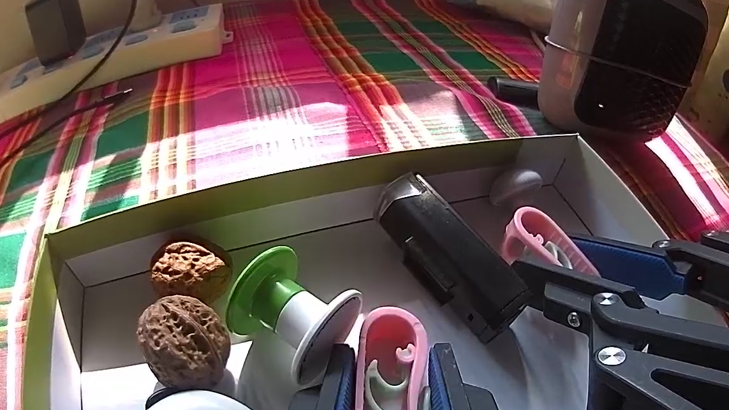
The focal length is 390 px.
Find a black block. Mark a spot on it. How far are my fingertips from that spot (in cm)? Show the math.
Where the fingertips would meet: at (389, 358), depth ≈ 13.1 cm
Black block: at (449, 257), depth ≈ 13.1 cm
Ahead = object depth - fingertip depth = 13.1 - 13.1 = 0.0 cm
Right of the fingertips ≈ 2.0 cm
Down from the fingertips ≈ -3.4 cm
Straight-line distance = √(ahead² + right² + down²) = √(0.0² + 2.0² + (-3.4)²) = 3.9 cm
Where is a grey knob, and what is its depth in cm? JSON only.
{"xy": [513, 183], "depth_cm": 16.4}
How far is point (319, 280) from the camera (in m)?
0.148
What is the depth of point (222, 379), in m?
0.119
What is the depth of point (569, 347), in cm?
14.3
